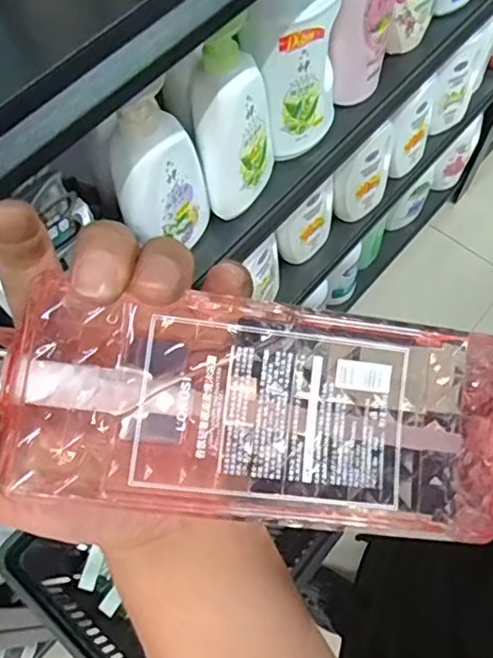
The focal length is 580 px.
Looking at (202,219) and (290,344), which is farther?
(202,219)

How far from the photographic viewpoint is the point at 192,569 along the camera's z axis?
25.2 cm

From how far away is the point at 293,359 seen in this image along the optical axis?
0.658ft

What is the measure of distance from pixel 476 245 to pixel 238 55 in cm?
158.6

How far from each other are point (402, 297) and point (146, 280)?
165.7 centimetres

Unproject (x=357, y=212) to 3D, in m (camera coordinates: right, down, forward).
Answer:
(0.206, -0.217, 1.082)

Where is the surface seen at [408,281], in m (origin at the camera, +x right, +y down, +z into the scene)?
(0.485, -0.144, 1.749)

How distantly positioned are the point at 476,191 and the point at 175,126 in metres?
1.553

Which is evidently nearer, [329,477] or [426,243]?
[329,477]

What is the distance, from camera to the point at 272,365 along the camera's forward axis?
0.655ft

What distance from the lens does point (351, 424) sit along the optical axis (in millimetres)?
202

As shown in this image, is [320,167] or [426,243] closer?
[320,167]

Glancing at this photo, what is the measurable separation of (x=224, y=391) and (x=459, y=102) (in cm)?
113.8

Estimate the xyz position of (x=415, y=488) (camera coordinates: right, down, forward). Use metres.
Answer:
(0.058, 0.055, 0.201)

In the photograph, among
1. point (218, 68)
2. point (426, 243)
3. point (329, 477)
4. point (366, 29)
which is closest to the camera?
point (329, 477)

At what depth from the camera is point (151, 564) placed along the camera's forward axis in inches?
9.82

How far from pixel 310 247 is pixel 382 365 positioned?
87.0 cm

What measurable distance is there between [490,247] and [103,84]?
1815 mm

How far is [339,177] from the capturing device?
3.262 feet

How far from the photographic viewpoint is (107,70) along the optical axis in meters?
0.376

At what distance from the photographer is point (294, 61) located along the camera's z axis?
607 millimetres

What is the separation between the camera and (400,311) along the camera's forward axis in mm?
1763

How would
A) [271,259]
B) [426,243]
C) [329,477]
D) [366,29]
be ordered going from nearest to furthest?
[329,477]
[366,29]
[271,259]
[426,243]
